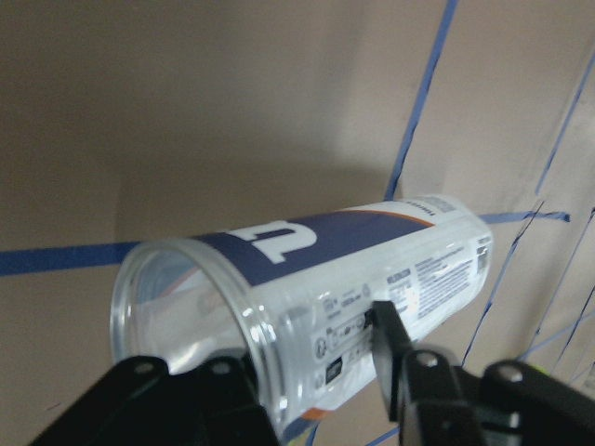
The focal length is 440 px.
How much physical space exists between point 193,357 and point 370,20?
0.583 ft

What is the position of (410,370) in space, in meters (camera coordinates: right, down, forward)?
(0.026, 0.037, 0.107)

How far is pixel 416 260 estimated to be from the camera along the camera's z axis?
18.2 centimetres

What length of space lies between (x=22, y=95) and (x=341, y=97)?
0.462ft

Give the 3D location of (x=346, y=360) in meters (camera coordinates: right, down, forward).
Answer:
(0.014, 0.046, 0.145)

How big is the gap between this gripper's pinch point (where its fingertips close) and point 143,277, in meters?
0.074

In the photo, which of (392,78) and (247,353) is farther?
(392,78)

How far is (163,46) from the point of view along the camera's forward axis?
159mm

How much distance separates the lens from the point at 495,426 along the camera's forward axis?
97mm

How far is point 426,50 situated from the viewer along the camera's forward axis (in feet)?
0.821

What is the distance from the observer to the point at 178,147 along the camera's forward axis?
0.586 feet

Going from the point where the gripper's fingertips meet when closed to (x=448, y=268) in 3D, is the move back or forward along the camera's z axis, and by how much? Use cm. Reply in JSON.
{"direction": "forward", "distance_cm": 4.1}

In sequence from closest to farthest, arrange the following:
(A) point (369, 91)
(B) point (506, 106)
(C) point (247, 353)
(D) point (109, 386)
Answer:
(D) point (109, 386)
(C) point (247, 353)
(A) point (369, 91)
(B) point (506, 106)

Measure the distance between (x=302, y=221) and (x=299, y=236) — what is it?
0.67 inches

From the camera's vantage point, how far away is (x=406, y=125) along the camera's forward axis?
267mm

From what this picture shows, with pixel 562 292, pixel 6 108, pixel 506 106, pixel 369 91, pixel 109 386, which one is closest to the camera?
pixel 109 386

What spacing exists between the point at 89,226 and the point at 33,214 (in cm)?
2.0

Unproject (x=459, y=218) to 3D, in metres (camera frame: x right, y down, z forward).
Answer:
(0.083, -0.001, 0.233)

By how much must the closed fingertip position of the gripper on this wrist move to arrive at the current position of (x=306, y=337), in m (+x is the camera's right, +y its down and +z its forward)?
(-0.011, -0.003, -0.027)

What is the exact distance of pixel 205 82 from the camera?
0.573ft

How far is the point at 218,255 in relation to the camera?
5.21 inches

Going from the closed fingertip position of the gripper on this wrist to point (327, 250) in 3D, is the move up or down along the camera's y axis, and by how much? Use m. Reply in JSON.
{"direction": "up", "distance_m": 0.028}

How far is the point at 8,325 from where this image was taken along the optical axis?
0.165 meters

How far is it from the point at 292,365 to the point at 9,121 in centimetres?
11.8

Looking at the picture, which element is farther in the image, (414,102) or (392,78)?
(414,102)

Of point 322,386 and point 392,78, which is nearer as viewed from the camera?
point 322,386
